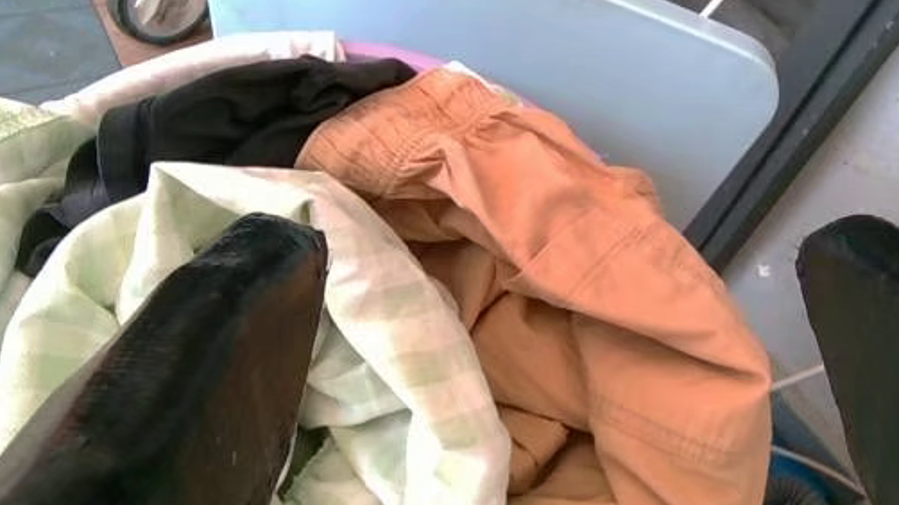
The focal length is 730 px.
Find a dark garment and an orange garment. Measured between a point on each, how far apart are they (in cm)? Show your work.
Dark garment: at (251, 113), depth ≈ 28.2 cm
Orange garment: at (609, 337), depth ≈ 27.0 cm
Gap in the image plane ≈ 16.2 cm
Depth gap = 28.2 − 27.0 = 1.2 cm
Straight-line distance = √(gap in the image plane² + depth gap²) = √(16.2² + 1.2²) = 16.2 cm
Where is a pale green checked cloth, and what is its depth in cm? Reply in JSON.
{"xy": [403, 486], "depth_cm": 21.5}
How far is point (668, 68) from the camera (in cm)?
42.4
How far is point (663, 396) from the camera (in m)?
0.256
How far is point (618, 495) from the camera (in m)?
0.249
